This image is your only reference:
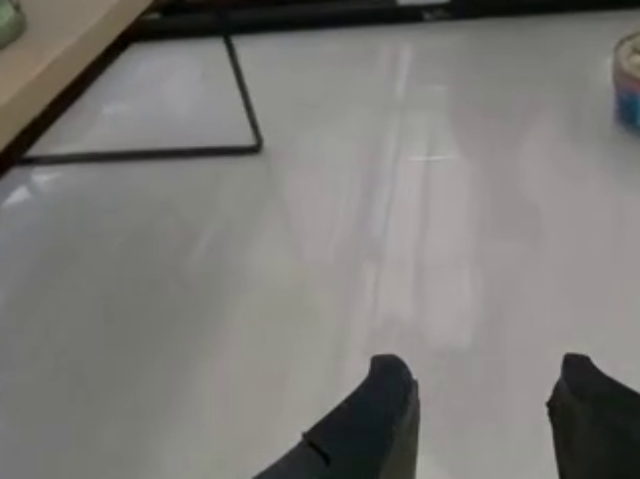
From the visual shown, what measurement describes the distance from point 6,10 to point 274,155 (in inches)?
8.20

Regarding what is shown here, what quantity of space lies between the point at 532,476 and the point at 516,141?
0.836 feet

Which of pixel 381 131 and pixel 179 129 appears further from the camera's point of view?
pixel 179 129

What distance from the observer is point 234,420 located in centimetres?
30.5

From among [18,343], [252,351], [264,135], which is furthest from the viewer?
[264,135]

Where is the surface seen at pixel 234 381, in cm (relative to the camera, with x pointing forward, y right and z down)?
(32.4, -4.1, 7.0)

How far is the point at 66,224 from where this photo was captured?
18.42 inches

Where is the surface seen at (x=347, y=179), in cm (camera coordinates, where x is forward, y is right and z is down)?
(44.0, 2.0, -4.0)

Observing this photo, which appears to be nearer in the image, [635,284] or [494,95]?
[635,284]

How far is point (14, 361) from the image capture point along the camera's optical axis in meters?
0.372

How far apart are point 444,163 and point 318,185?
87 millimetres

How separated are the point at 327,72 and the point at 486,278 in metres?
0.298

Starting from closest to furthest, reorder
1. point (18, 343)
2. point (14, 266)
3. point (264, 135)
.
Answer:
point (18, 343) → point (14, 266) → point (264, 135)

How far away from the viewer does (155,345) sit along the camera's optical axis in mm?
357

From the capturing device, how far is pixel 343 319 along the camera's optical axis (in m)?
0.340

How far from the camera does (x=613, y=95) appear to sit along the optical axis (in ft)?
1.489

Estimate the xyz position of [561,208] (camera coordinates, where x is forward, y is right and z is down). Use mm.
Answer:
(369, 145, -19)

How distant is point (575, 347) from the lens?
291 mm

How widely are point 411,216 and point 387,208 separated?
0.018 metres

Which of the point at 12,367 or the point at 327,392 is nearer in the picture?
the point at 327,392

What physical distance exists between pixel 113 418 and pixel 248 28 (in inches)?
18.00

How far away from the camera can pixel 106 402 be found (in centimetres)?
33.3

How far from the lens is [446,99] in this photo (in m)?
0.497
